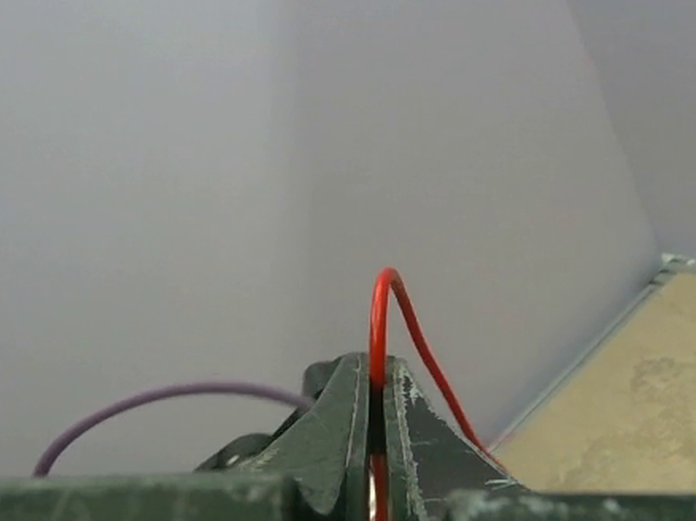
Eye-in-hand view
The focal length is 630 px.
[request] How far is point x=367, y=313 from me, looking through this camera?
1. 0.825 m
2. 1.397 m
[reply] 1
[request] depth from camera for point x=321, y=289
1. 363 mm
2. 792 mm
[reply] 2
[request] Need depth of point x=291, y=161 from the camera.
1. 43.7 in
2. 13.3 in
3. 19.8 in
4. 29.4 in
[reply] 4
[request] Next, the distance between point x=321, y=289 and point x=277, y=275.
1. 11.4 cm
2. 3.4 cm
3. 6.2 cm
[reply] 3
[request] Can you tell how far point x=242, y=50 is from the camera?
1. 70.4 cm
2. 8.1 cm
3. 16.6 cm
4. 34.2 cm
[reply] 1
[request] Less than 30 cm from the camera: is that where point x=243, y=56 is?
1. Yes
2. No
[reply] 2
